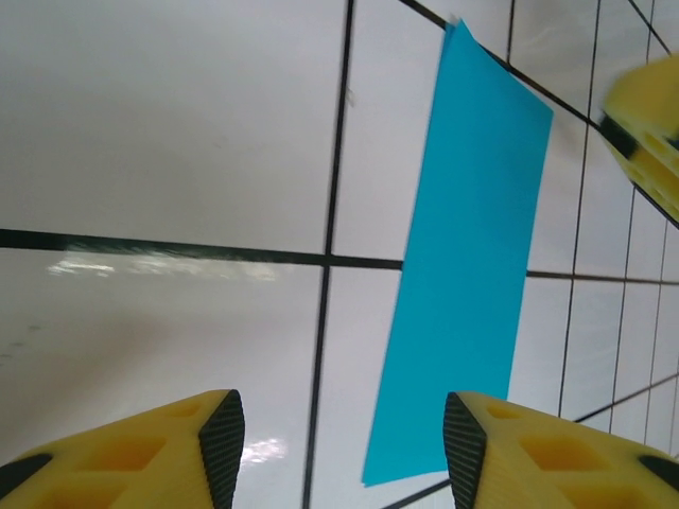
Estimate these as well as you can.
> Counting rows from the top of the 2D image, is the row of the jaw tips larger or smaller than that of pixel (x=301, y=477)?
smaller
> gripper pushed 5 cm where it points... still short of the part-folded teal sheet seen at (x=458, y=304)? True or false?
true
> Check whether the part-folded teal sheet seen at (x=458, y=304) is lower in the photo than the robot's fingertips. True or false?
false
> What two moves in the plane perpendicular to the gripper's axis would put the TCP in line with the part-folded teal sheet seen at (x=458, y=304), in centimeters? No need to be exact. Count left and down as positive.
(-5, 3)
